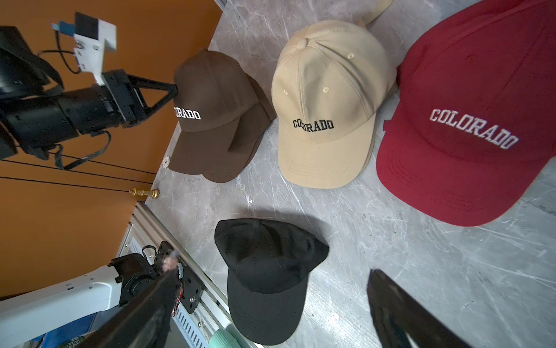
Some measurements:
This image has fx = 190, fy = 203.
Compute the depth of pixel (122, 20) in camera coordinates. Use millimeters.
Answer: 507
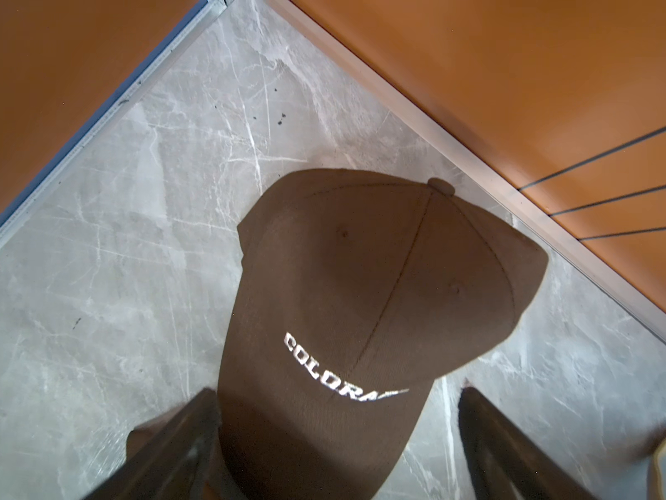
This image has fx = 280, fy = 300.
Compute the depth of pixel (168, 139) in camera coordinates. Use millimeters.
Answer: 229
